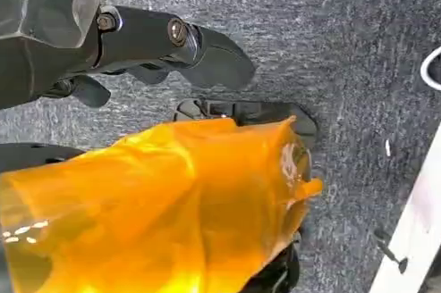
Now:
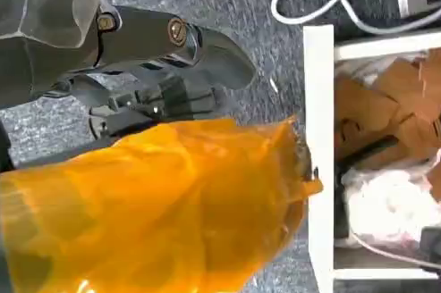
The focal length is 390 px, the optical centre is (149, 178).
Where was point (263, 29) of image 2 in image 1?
[401, 85]
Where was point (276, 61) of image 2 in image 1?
[402, 123]
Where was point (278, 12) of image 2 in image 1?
[428, 72]
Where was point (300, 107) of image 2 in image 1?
[407, 181]
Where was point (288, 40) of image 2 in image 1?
[425, 106]
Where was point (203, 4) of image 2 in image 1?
[342, 35]
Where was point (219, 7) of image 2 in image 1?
[360, 45]
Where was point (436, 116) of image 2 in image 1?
out of view
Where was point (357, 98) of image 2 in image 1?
out of view
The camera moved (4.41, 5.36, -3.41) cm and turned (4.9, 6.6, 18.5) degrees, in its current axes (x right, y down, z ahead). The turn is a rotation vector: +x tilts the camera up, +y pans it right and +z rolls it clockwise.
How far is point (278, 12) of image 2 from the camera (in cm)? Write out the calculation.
Match in image 1: (428, 72)
Lens distortion: small
With the camera's turn undone = (428, 72) rotated by (-4.9, -6.6, -18.5) degrees = (322, 44)
Parallax in x = 322 - 278 = 44 px
Pixels from centre = 322 - 149 = 173 px
Depth = (focal length * move right - pixels from centre * move ahead) / parallax = (390 * 4.41 - 173 * (-3.41)) / 44 = (1719.9 - (-589.93)) / 44 = 2309.83 / 44 = 52.5 cm
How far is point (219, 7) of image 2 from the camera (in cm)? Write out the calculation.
Match in image 1: (360, 45)
Lens distortion: small
With the camera's turn undone = (360, 45) rotated by (-4.9, -6.6, -18.5) degrees = (258, 38)
Parallax in x = 258 - 219 = 39 px
Pixels from centre = 258 - 149 = 109 px
Depth = (focal length * move right - pixels from centre * move ahead) / parallax = (390 * 4.41 - 109 * (-3.41)) / 39 = (1719.9 - (-371.69)) / 39 = 2091.59 / 39 = 53.6 cm
